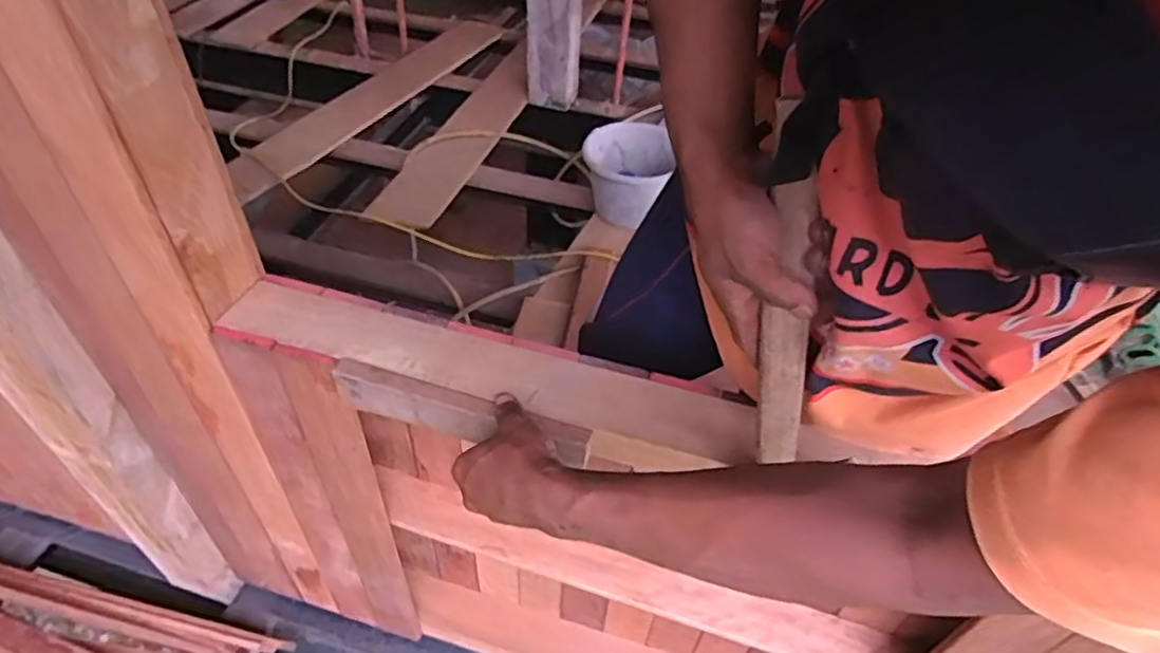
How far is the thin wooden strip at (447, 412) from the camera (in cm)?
59.3
